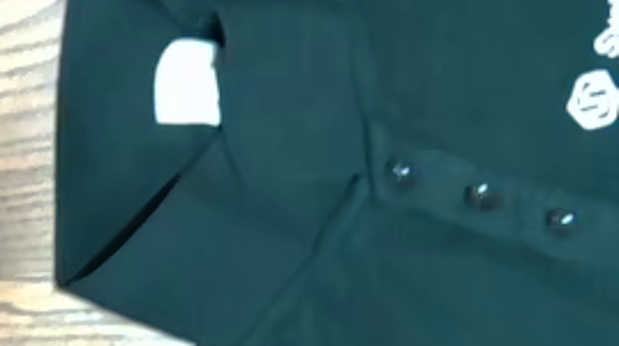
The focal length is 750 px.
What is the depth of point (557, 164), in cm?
29.4
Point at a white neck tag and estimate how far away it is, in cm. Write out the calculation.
Location: (188, 95)
Edge pixels: (188, 40), (188, 123)
Apparent span = 123 − 40 = 83 px
Actual span ≈ 3.2 cm
Depth = focal length × actual span / apparent span = 750 × 3.2 / 83 = 28.9 cm
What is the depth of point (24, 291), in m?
0.289
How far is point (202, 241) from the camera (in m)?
0.284
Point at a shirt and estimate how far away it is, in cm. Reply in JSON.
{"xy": [543, 245], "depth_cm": 29.4}
